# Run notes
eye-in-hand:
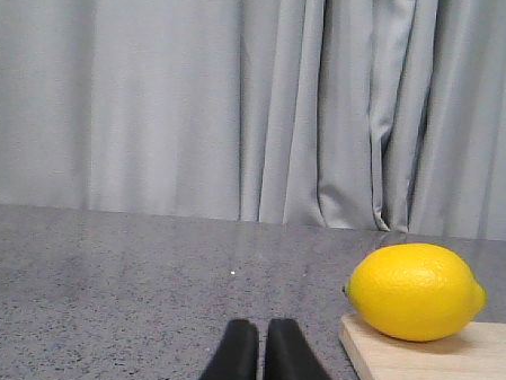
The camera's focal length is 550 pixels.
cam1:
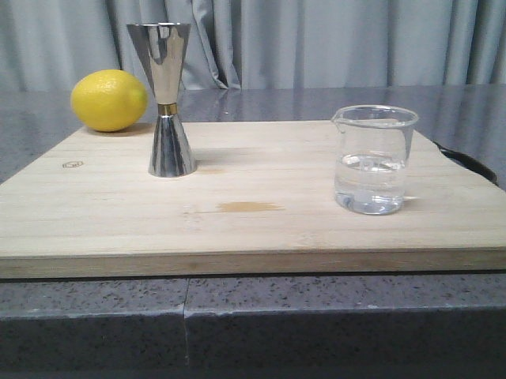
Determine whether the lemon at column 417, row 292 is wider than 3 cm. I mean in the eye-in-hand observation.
yep
